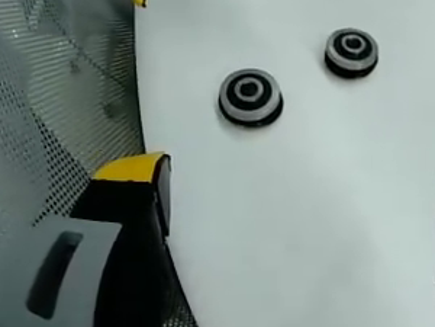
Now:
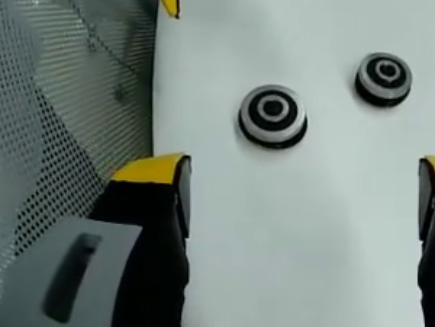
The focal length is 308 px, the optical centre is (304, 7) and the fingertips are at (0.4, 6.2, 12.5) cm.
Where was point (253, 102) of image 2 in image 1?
[230, 86]
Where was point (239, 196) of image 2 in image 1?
[226, 175]
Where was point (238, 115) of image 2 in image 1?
[218, 99]
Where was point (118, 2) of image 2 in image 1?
[98, 15]
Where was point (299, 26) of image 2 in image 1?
[267, 12]
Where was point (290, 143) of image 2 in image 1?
[268, 120]
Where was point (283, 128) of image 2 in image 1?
[259, 107]
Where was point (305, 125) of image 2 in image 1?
[281, 102]
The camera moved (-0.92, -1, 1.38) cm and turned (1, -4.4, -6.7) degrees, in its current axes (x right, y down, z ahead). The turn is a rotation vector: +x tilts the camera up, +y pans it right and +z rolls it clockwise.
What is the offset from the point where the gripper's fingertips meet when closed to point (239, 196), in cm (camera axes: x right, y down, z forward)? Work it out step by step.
In image 1: (226, 175)
Lens distortion: too large to triangulate
Estimated depth ≈ 15.6 cm
Right of the camera ≈ -3.9 cm
Down from the camera ≈ 11.3 cm
From the fingertips = (right, down, depth) - fingertips = (-3.9, 11.3, 15.6) - (0.4, 6.2, 12.5) = (-4.3, 5.1, 3.1) cm
Between the fingers? no
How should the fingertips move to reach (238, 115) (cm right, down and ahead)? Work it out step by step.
In image 1: (218, 99)
Lens distortion: too large to triangulate
Estimated depth ≈ 19.0 cm
Right of the camera ≈ -4.4 cm
Down from the camera ≈ 7.1 cm
From the fingertips = (right, down, depth) - fingertips = (-4.4, 7.1, 19.0) - (0.4, 6.2, 12.5) = (-4.8, 0.9, 6.5) cm
Between the fingers? no
